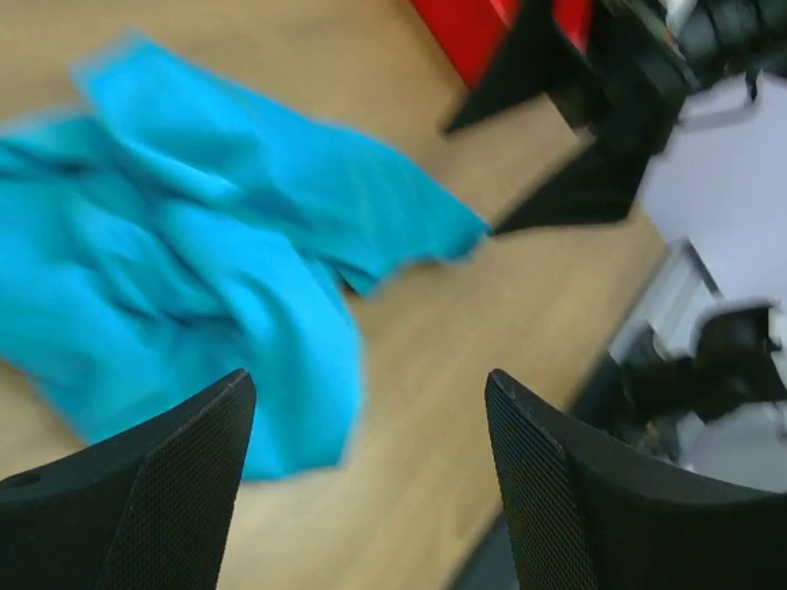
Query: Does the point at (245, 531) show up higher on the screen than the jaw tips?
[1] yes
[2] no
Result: [2] no
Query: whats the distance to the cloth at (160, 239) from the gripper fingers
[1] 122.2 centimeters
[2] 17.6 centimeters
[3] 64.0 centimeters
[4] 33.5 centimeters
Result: [2] 17.6 centimeters
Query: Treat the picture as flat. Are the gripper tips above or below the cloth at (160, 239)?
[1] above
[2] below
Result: [2] below
